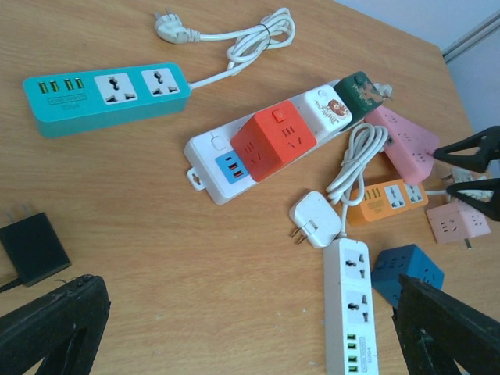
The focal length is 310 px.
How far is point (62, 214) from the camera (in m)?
0.278
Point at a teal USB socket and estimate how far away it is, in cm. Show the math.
Position in the image: (72, 103)
Edge pixels: (31, 108), (190, 92)
Size in pixels = sqrt((190 - 31)**2 + (108 - 92)**2) = 160 px
Real size ~ 15.6 cm
Distance from the camera = focal length * real size / size in pixels = 310 * 15.6 / 160 = 30.2 cm
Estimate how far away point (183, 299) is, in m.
0.299
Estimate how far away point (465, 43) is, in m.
0.787
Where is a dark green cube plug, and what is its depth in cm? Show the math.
Position in the image: (356, 90)
Edge pixels: (339, 82), (364, 117)
Size in pixels = sqrt((364 - 339)**2 + (117 - 82)**2) = 43 px
Real size ~ 5.7 cm
Distance from the camera = focal length * real size / size in pixels = 310 * 5.7 / 43 = 41.1 cm
